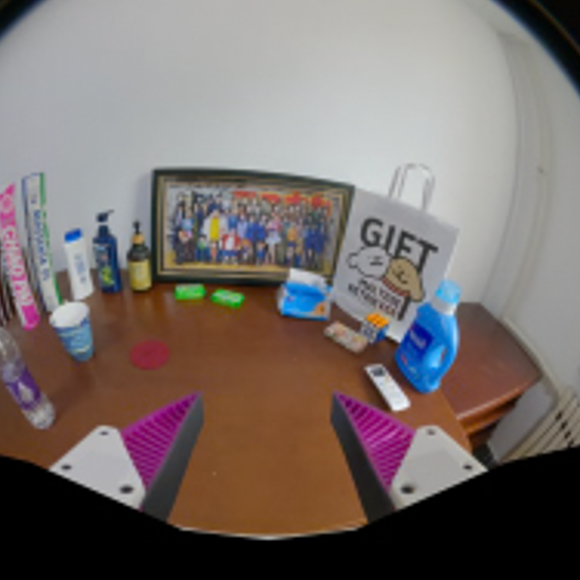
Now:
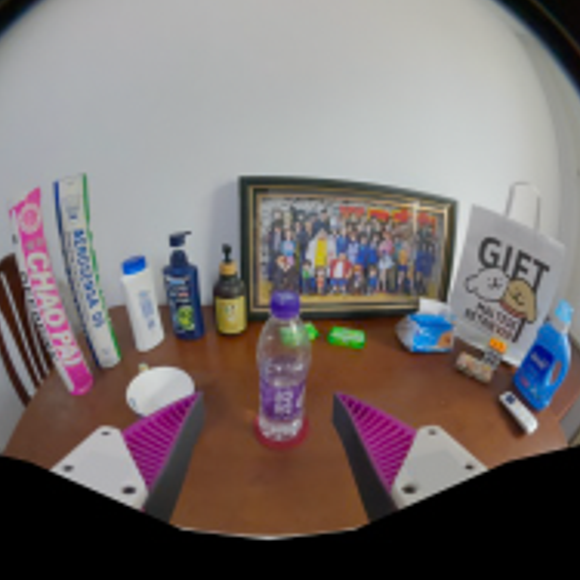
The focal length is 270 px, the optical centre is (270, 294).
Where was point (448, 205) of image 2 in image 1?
[344, 189]
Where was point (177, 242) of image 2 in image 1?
[103, 218]
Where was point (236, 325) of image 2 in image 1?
[142, 283]
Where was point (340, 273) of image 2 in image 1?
[231, 245]
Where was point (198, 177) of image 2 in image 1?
[127, 168]
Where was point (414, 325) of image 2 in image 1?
[285, 292]
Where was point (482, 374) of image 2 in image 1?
[351, 344]
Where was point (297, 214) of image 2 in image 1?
[197, 197]
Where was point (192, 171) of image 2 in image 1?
[123, 163]
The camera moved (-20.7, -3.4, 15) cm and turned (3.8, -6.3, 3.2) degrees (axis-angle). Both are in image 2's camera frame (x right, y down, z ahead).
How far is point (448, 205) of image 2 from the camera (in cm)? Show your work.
Same point in image 1: (344, 189)
Lens distortion: too large to triangulate
Depth ≈ 59.8 cm
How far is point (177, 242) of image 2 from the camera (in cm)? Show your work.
Same point in image 1: (103, 218)
Lens distortion: too large to triangulate
Depth ≈ 50.3 cm
